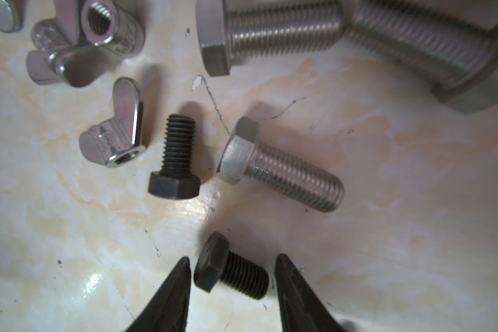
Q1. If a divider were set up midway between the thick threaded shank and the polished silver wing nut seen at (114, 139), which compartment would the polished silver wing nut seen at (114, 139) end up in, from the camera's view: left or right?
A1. left

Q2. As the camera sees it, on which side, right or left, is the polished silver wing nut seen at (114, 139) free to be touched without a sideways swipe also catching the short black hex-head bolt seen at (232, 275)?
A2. left

